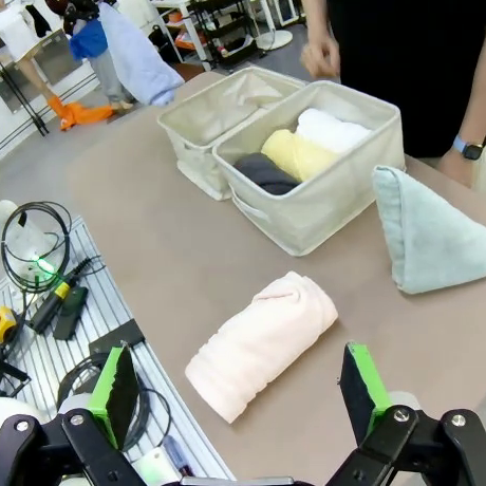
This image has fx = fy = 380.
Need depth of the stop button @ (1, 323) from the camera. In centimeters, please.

About 88.7 cm from the camera.

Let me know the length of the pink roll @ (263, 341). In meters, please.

It's 0.215 m long.

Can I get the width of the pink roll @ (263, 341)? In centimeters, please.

Roughly 9.8 cm.

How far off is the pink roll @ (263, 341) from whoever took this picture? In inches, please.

It's about 18.6 in away.

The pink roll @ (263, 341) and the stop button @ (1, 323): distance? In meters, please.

I'd say 0.807 m.

